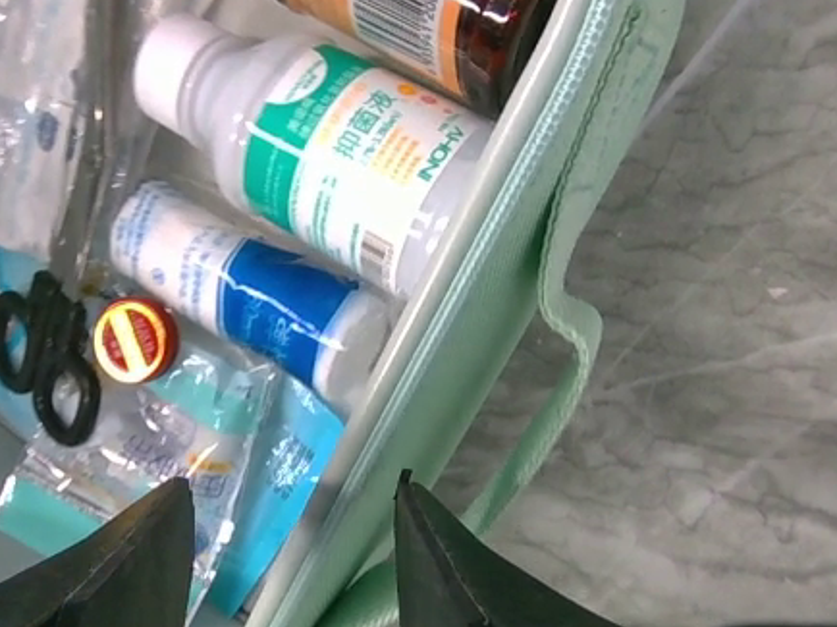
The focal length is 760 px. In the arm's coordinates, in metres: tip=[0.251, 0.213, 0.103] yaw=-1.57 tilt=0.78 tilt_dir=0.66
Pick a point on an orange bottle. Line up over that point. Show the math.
Orange bottle: pixel (456, 12)
Where the gripper would land: (459, 393)
Error right in the image ≈ 0.016 m
Error up in the image ≈ 0.091 m
Image right, in the arm's axes = (cos(yaw), sin(yaw)) = (cos(-1.57), sin(-1.57)) = (0.001, -1.000)
Image up, in the arm's axes = (-sin(yaw), cos(yaw)) = (1.000, 0.001)
Move = error right × image right + error up × image up = 0.016 × (0.001, -1.000) + 0.091 × (1.000, 0.001) = (0.091, -0.016) m
Goal = tip + move = (0.251, 0.213) + (0.091, -0.016) = (0.342, 0.197) m
Length of the move = √(0.091² + (-0.016)²) = 0.092 m
Lined up before moving (within 0.02 m)? 0.092 ≥ 0.02, so no
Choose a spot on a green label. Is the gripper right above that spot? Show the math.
Green label: pixel (319, 78)
Where the gripper would land: (459, 393)
Error right in the image ≈ -0.018 m
Error up in the image ≈ 0.082 m
Image right, in the arm's axes = (cos(yaw), sin(yaw)) = (cos(-1.57), sin(-1.57)) = (0.001, -1.000)
Image up, in the arm's axes = (-sin(yaw), cos(yaw)) = (1.000, 0.001)
Move = error right × image right + error up × image up = -0.018 × (0.001, -1.000) + 0.082 × (1.000, 0.001) = (0.082, 0.018) m
Goal = tip + move = (0.251, 0.213) + (0.082, 0.018) = (0.333, 0.231) m
Length of the move = √(0.082² + 0.018²) = 0.084 m
Lined up (within 0.02 m)? 0.084 ≥ 0.02, so no
